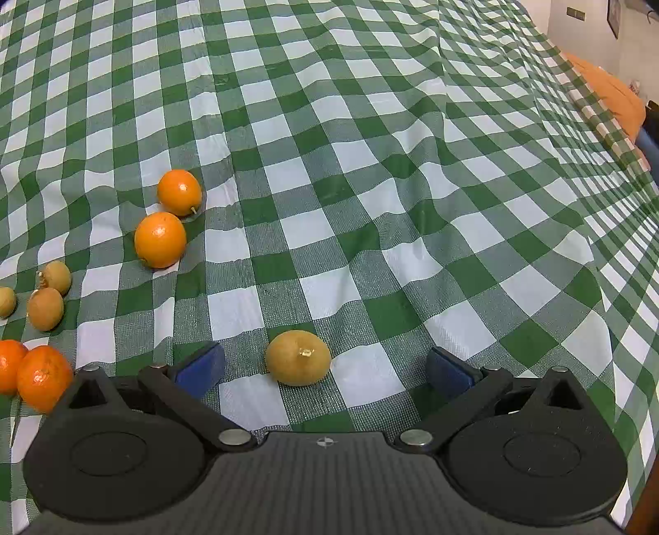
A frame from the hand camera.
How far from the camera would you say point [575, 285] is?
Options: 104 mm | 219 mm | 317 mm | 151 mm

151 mm

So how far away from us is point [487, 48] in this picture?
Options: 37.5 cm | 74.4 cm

37.5 cm

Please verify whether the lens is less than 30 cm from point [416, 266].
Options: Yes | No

Yes

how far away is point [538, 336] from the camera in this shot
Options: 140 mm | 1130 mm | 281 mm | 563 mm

140 mm

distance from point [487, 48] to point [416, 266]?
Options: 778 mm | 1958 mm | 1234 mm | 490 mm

490 mm

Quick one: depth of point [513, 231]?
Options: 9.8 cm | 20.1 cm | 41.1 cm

20.1 cm

